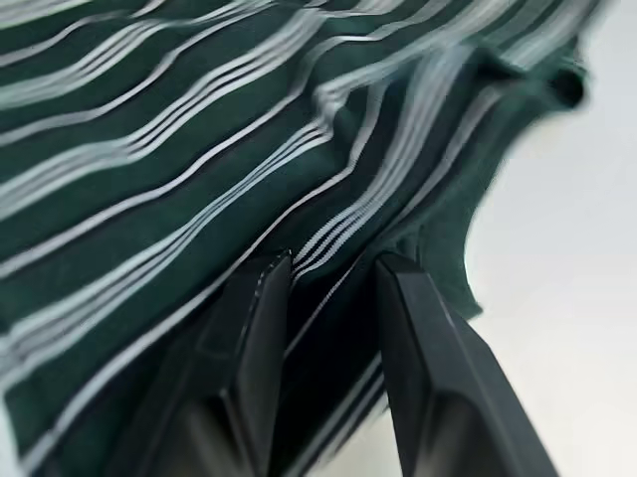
Compute the depth of the spot at x=192, y=248 in camera coordinates. Answer: The image puts the spot at x=192, y=248 at a depth of 9.8 cm.
distance from camera to the spot at x=248, y=135? Answer: Looking through the camera, the spot at x=248, y=135 is about 11.7 cm away.
How far off is the spot at x=226, y=66 from whoever took this picture? Answer: The range from the camera to the spot at x=226, y=66 is 12.6 cm.
Find the depth of the spot at x=379, y=225. Answer: The estimated depth of the spot at x=379, y=225 from the camera is 10.5 cm.
How much distance separates the camera from the spot at x=403, y=38? Answer: From where the picture was taken, the spot at x=403, y=38 is about 14.2 cm away.
Distance of the spot at x=248, y=135 relative to the spot at x=192, y=248? Answer: A straight line from the spot at x=192, y=248 to the spot at x=248, y=135 would be 5.0 cm long.
Range to the spot at x=64, y=116? Answer: The z-distance from the camera to the spot at x=64, y=116 is 11.1 cm.
